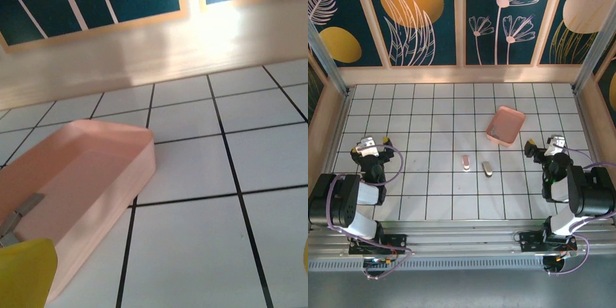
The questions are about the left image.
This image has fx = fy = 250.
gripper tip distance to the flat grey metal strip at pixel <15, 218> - 226 mm
